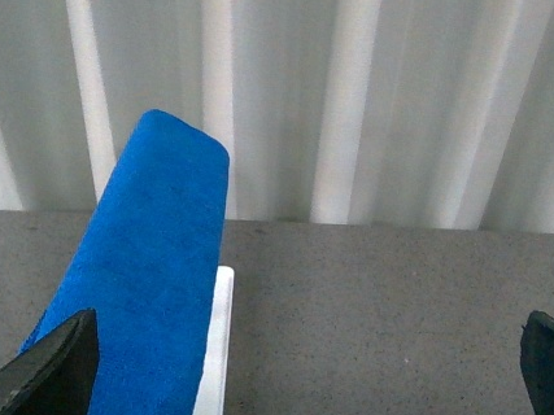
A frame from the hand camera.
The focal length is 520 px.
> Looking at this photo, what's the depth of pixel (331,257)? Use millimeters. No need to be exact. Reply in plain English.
That's 624 mm.
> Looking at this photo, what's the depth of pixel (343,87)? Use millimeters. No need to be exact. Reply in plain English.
That's 598 mm.
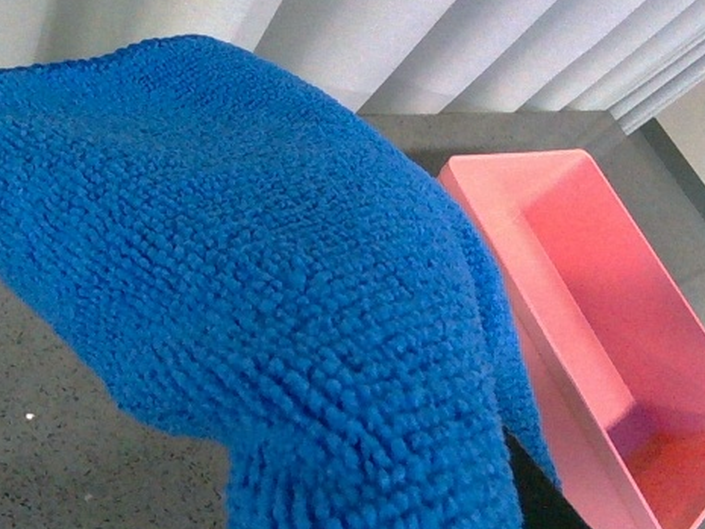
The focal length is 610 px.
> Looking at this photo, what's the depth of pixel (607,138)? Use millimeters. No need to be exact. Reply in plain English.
That's 996 mm.
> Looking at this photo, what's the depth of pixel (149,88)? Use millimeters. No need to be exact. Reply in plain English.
That's 130 mm.
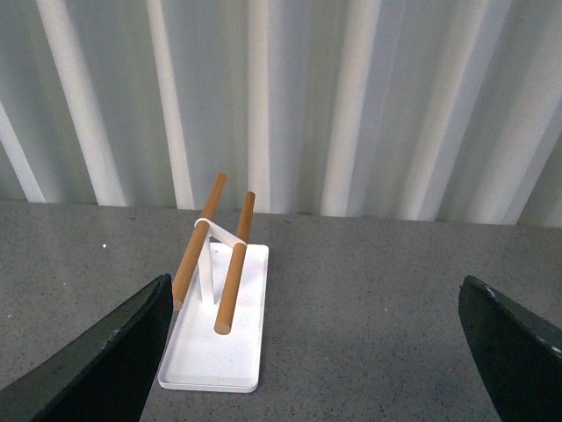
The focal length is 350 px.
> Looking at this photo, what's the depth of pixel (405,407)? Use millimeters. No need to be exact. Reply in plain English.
That's 365 mm.
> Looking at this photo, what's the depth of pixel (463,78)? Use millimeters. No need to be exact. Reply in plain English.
That's 531 mm.
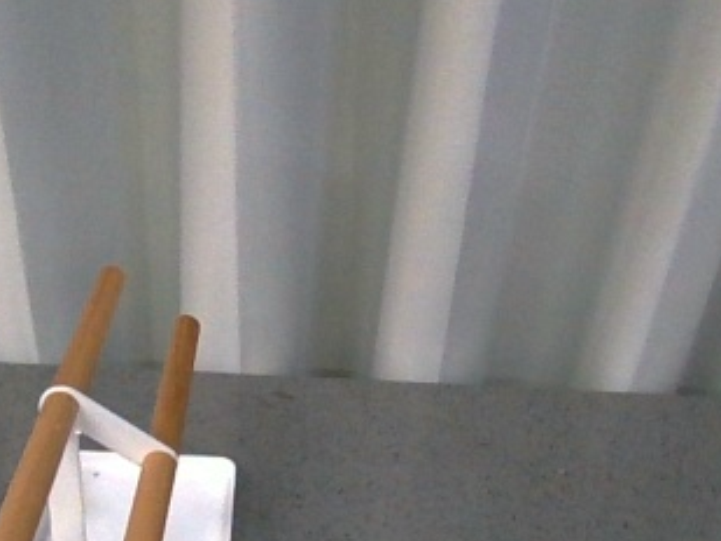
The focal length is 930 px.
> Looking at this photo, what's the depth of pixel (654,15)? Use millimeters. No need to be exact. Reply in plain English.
That's 614 mm.
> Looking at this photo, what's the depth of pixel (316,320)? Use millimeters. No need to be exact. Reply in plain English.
That's 711 mm.
